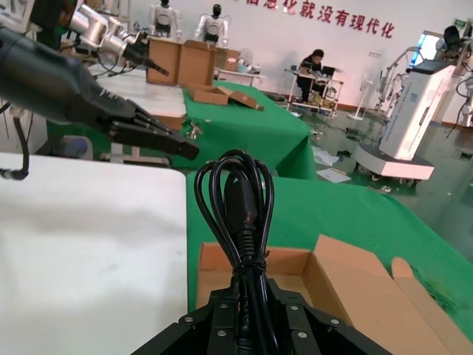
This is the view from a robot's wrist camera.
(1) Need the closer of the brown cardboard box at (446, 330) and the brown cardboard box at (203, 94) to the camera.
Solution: brown cardboard box at (446, 330)
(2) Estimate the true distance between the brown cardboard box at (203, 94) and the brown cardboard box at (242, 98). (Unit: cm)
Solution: 20.6
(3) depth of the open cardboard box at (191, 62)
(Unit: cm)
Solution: 175.8
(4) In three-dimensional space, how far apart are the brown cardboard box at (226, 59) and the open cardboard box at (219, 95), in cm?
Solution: 306.0
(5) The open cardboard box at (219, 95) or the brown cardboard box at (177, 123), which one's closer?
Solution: brown cardboard box
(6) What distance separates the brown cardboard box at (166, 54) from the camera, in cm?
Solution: 170.9
